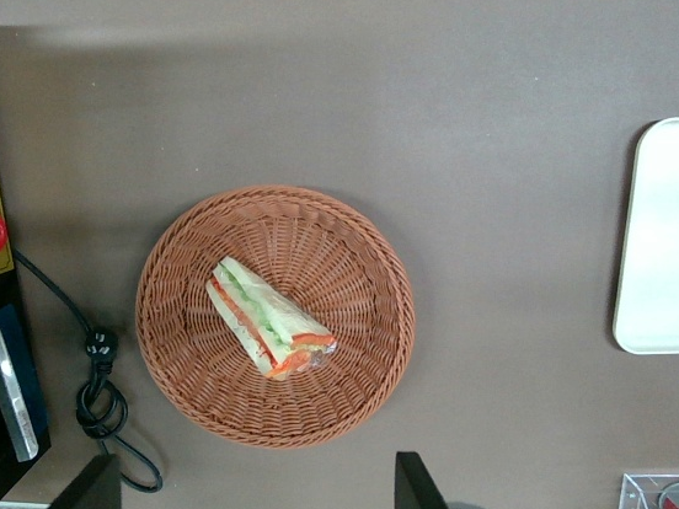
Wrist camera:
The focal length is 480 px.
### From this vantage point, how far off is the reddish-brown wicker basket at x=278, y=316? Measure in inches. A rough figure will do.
approximately 18 in

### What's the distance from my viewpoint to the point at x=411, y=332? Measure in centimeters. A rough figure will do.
approximately 50 cm

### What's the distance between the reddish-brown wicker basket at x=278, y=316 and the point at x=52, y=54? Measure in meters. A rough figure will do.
approximately 0.36 m

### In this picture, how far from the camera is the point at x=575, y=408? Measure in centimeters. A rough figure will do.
approximately 58 cm

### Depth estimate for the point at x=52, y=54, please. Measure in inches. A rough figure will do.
approximately 19 in

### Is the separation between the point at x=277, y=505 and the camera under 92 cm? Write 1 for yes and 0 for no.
1

